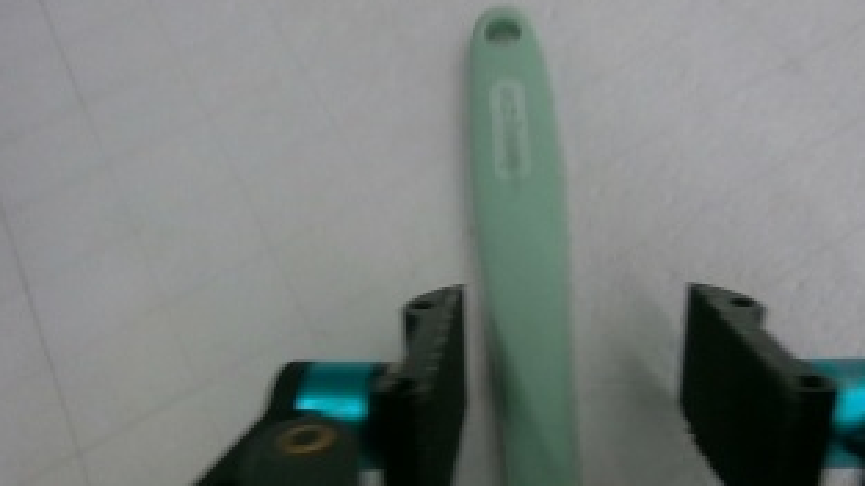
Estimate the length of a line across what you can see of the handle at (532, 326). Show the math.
Real span ≈ 1.6 cm
Endpoints: (488, 330), (571, 323)
Apparent span = √((571 − 488)² + (330 − 323)²) = 83 px
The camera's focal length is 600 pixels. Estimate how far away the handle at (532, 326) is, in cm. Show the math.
Depth = focal length × real span ÷ apparent span = 600 × 1.6 ÷ 83 = 11.6 cm
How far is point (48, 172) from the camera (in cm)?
13.2
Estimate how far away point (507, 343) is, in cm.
11.1
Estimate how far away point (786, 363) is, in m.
0.070
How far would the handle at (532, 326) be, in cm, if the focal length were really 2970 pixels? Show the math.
Depth = focal length × real span ÷ apparent span = 2970 × 1.6 ÷ 83 = 57.3 cm
